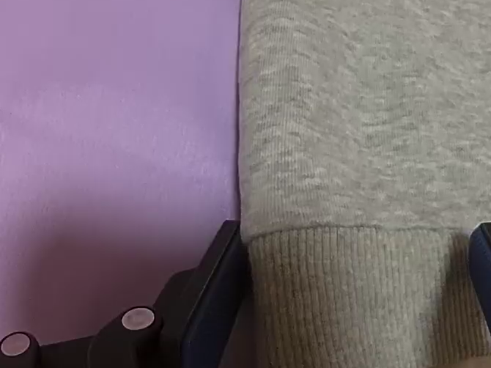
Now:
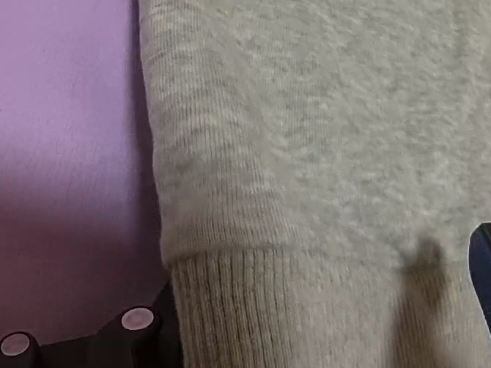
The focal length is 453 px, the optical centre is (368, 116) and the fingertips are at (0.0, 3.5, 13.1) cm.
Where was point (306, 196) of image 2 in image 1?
[403, 161]
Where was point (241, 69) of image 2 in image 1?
[344, 59]
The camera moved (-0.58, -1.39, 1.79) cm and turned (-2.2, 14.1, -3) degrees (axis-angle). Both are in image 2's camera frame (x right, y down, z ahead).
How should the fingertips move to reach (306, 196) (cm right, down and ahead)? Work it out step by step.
Same point in image 1: (403, 161)
Lens distortion: small
Corrected for the turn = (403, 161) rotated by (2.2, -14.1, 3) degrees = (289, 143)
Disparity in y = 143 - 196 = -53 px
Pixels from centre = 143 - 116 = 27 px
Depth = (focal length * move down - pixels from centre * move ahead) / disparity = (453 * (-1.39) - 27 * 1.79) / (-53) = (-629.67 - 48.33) / (-53) = -678 / (-53) = 12.8 cm
Right of the camera = (x - centre x) * depth / focal length = (306 - 368) * 12.8 / 453 = -1.8 cm
Down from the camera = (y - centre y) * depth / focal length = (196 - 116) * 12.8 / 453 = 2.3 cm
Offset = (right, down, depth) - fingertips = (-1.8, 2.3, 12.8) - (0.0, 3.5, 13.1) = (-1.8, -1.2, -0.3) cm
Between the fingers? maybe
